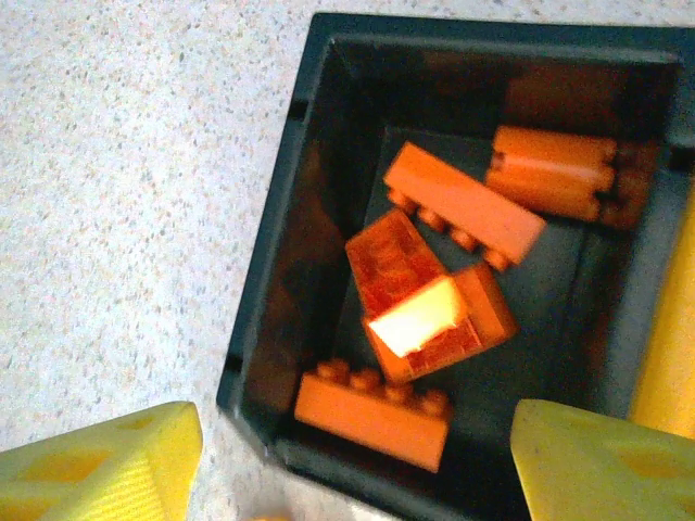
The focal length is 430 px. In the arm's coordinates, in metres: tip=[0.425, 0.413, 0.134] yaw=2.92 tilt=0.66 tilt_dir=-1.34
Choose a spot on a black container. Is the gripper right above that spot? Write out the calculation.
Black container: pixel (273, 272)
Spot straight below the gripper: (423, 372)
Error right in the image ~ -0.041 m
Error up in the image ~ 0.039 m
Image right, in the arm's axes = (cos(yaw), sin(yaw)) = (cos(2.92), sin(2.92)) = (-0.976, 0.220)
Image up, in the arm's axes = (-sin(yaw), cos(yaw)) = (-0.220, -0.976)
Move = error right * image right + error up * image up = -0.041 * (-0.976, 0.220) + 0.039 * (-0.220, -0.976) = (0.031, -0.047) m
New position = tip + move = (0.425, 0.413) + (0.031, -0.047) = (0.456, 0.366) m
Distance to move = sqrt(0.031**2 + (-0.047)**2) = 0.056 m
Lined up (within 0.02 m)? 0.056 >= 0.02, so no
